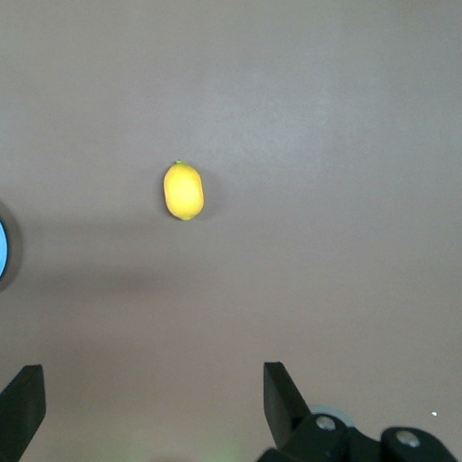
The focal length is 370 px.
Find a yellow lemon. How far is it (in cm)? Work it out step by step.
Pixel: (184, 197)
Opposite edges: (179, 160), (187, 220)
Size in the image = sqrt((187 - 179)^2 + (220 - 160)^2) = 61 px
Real size: about 9.1 cm
Distance from the camera = focal length * real size / size in the image = 370 * 9.1 / 61 = 55.2 cm
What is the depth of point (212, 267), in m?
0.626
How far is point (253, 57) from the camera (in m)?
0.570
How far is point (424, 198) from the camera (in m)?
0.595
